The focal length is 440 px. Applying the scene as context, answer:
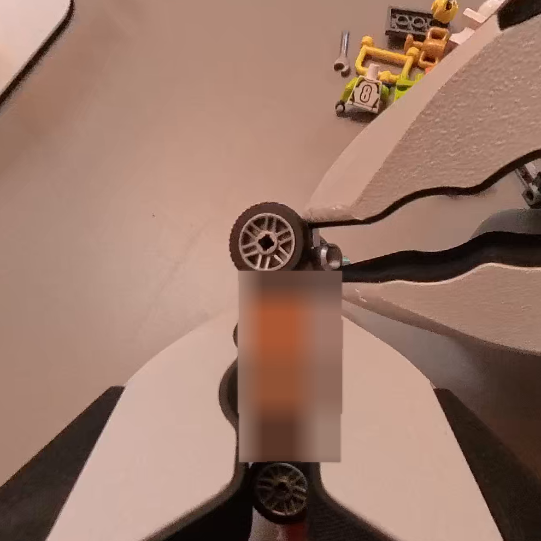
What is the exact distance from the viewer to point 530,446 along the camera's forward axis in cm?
15.7

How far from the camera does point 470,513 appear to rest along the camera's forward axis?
0.062 m

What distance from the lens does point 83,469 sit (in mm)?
70

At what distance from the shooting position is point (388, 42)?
25.4 cm

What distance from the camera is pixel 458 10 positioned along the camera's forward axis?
24.2cm

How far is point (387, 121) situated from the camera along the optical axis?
0.321 feet

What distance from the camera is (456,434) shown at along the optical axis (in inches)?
3.06

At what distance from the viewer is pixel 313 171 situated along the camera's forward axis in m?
0.225

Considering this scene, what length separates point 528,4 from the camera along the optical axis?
78mm
